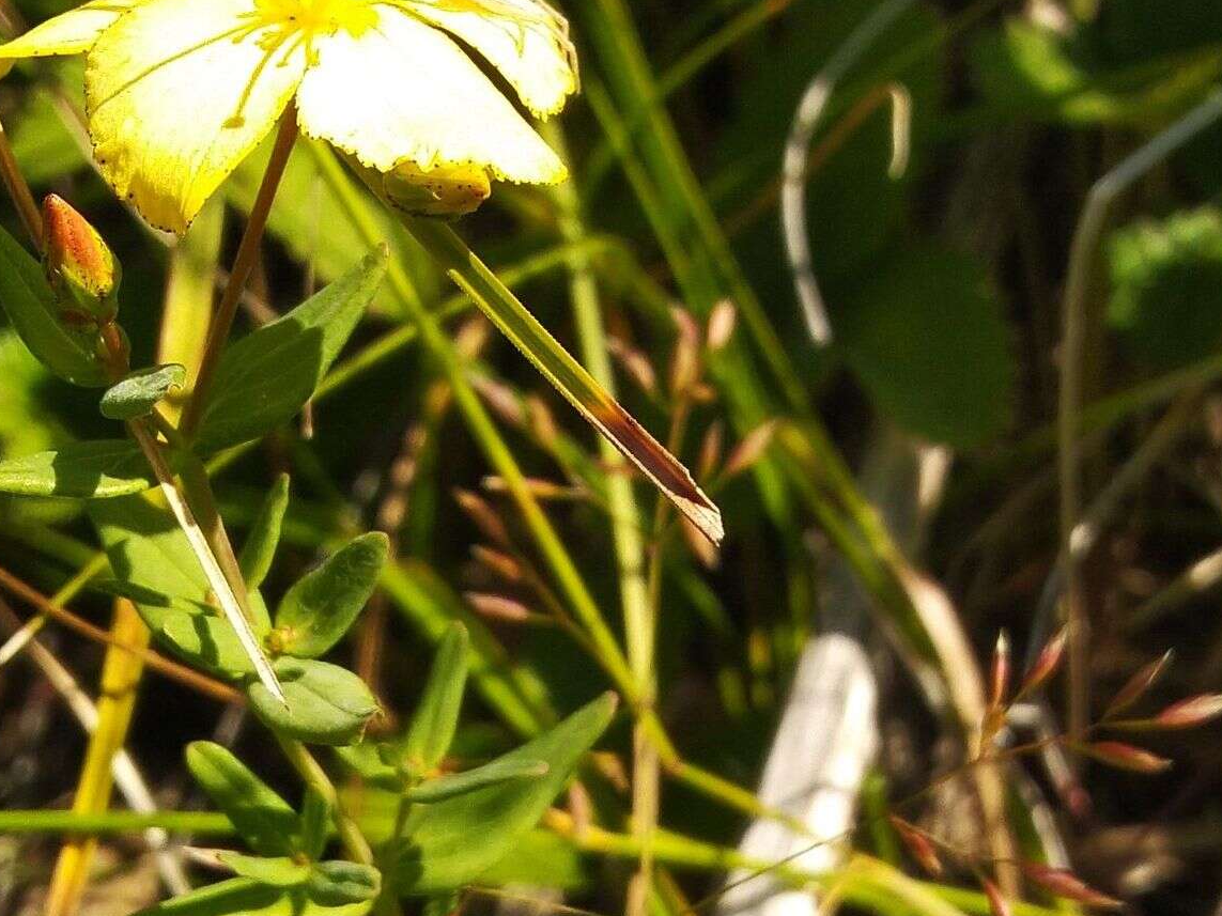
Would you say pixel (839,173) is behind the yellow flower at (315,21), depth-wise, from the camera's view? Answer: yes
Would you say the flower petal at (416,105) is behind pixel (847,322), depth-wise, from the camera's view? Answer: no
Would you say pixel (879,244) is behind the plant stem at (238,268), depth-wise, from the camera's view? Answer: yes
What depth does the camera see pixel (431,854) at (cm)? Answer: 11.2 cm
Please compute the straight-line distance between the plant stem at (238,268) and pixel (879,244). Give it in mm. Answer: 76 mm
